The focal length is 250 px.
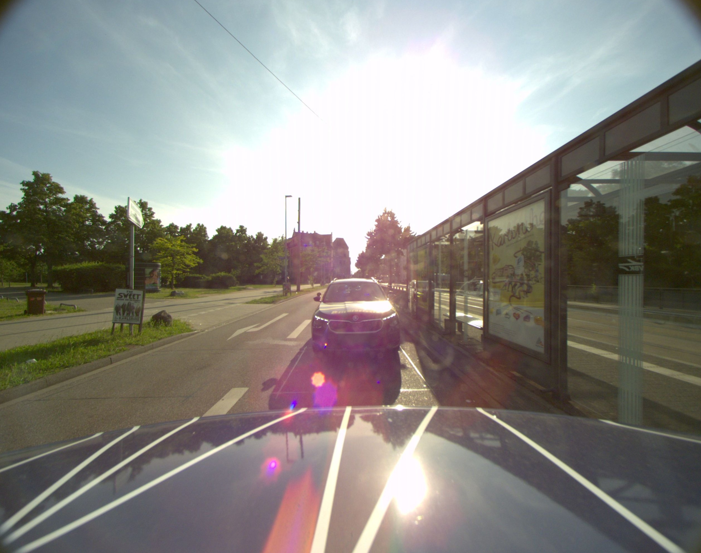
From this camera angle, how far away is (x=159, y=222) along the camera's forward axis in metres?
41.5

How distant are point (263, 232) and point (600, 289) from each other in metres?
59.5

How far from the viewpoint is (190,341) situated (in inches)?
279

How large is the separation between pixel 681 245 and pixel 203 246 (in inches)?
2330

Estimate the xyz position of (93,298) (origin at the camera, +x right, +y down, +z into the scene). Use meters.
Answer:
(-18.72, 1.61, 18.40)

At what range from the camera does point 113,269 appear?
23261mm

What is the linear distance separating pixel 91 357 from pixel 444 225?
8.43m

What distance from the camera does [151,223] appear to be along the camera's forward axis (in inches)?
1538

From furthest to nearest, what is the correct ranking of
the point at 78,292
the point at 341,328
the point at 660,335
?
the point at 78,292 > the point at 660,335 > the point at 341,328

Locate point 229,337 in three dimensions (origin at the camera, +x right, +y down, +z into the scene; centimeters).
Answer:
(-357, 181, 748)

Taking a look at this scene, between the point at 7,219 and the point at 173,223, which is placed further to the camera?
the point at 173,223

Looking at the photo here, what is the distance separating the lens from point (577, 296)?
15702mm

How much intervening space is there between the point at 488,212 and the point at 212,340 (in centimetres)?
743

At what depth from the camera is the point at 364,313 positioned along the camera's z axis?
4.88 m

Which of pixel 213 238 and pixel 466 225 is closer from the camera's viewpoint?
pixel 466 225

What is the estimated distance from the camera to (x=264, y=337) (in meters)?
7.42

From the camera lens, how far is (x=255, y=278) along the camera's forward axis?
231ft

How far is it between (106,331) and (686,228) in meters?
32.8

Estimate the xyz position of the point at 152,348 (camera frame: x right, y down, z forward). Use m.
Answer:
(-4.66, 1.71, 5.94)

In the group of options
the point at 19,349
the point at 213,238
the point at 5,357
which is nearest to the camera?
the point at 5,357

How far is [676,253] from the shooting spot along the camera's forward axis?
1931 centimetres

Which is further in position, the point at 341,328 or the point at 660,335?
the point at 660,335

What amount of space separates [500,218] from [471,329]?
230cm
